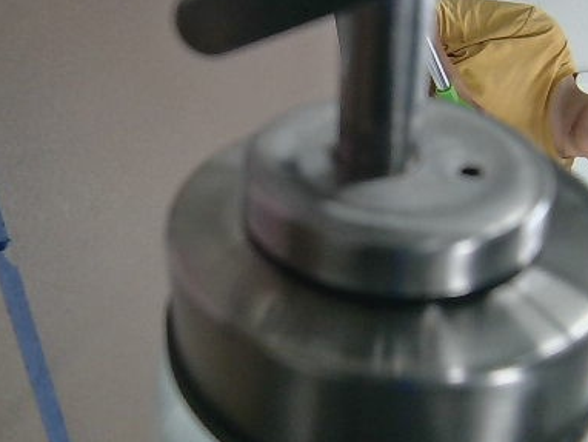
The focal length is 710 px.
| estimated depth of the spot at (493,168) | 0.147m |
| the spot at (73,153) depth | 0.300m |
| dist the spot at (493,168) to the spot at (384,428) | 0.057m |
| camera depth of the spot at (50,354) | 0.287m |
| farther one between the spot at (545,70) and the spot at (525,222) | the spot at (545,70) |
